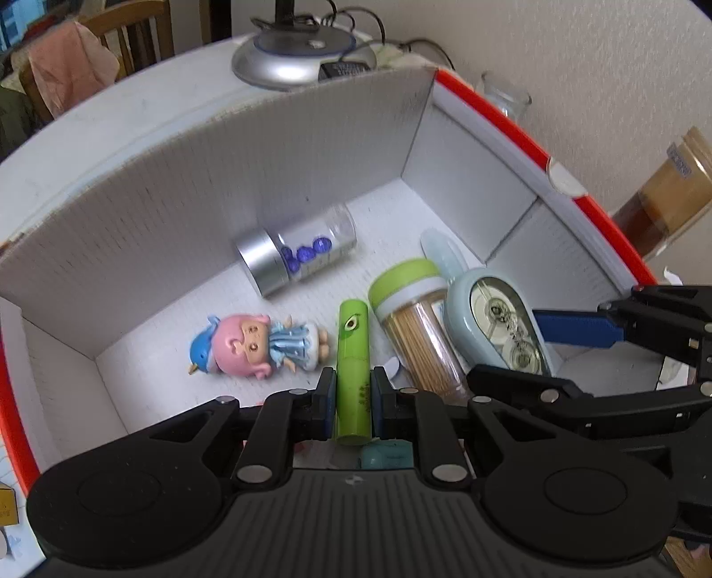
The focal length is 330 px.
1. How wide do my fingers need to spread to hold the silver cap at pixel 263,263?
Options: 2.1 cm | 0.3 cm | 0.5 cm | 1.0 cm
2.1 cm
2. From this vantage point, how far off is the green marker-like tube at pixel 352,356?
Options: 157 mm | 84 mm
157 mm
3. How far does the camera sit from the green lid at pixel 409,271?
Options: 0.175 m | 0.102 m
0.175 m
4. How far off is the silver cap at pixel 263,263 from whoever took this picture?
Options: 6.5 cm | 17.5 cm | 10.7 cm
17.5 cm
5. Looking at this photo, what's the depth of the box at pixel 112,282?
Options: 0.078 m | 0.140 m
0.140 m
